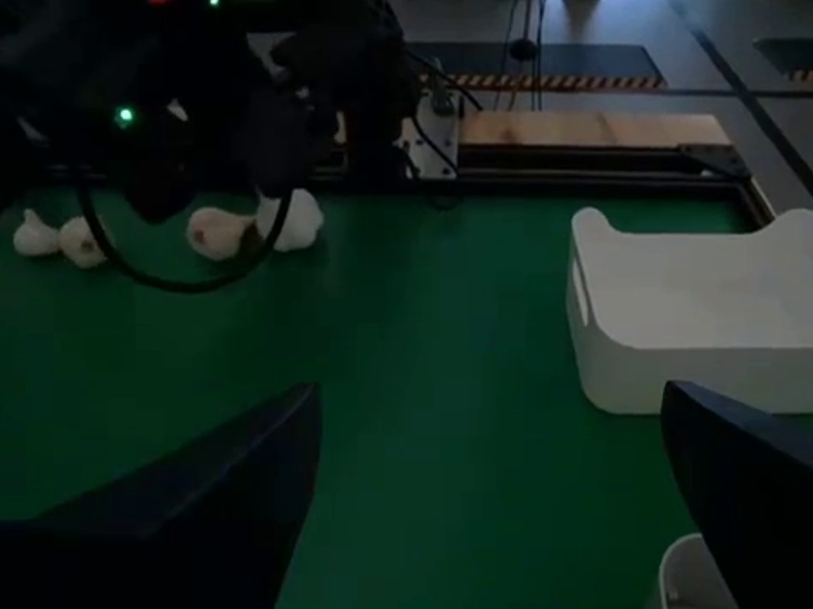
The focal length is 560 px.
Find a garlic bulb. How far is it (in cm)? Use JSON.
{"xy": [35, 237], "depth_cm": 48.1}
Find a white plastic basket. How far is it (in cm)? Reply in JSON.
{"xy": [713, 311], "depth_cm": 44.9}
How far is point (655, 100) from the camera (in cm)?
250.4
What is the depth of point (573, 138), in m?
0.624
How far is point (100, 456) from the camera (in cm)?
36.2
